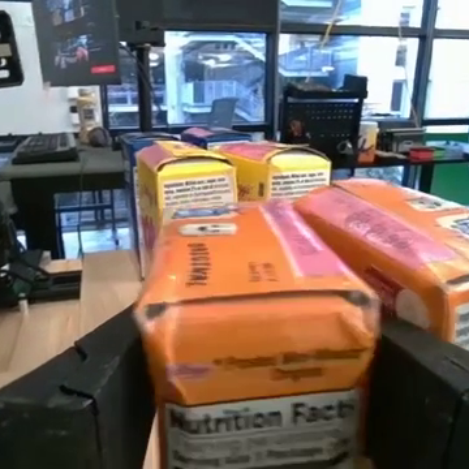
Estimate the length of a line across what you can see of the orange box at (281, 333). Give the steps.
True span ≈ 4.0 cm
Edge pixels: (144, 345), (376, 325)
Span in the image = √((376 - 144)² + (345 - 325)²) = 233 px
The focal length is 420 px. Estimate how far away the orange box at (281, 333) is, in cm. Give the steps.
Depth = focal length · true span / span in the image = 420 · 4.0 / 233 = 7.2 cm
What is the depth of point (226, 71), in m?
3.556
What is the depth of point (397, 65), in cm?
383.3
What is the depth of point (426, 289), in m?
0.086
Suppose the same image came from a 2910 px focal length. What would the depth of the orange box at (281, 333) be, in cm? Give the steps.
Depth = focal length · true span / span in the image = 2910 · 4.0 / 233 = 50.0 cm
